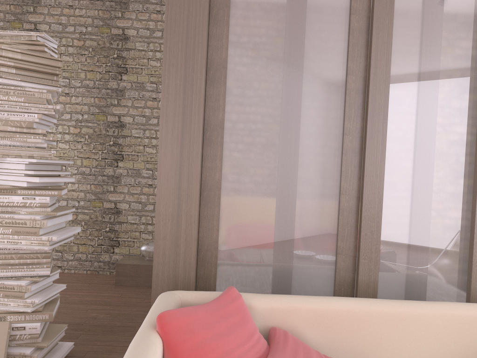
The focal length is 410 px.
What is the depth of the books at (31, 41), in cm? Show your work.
Edge pixels: (0, 37), (56, 45)
Real size ~ 36.4 cm
Size in the image = sqrt((56 - 0)**2 + (45 - 37)**2) = 57 px
Depth = focal length * real size / size in the image = 410 * 36.4 / 57 = 261.8 cm
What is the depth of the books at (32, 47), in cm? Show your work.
Edge pixels: (0, 43), (56, 50)
Real size ~ 36.5 cm
Size in the image = sqrt((56 - 0)**2 + (50 - 43)**2) = 56 px
Depth = focal length * real size / size in the image = 410 * 36.5 / 56 = 267.2 cm
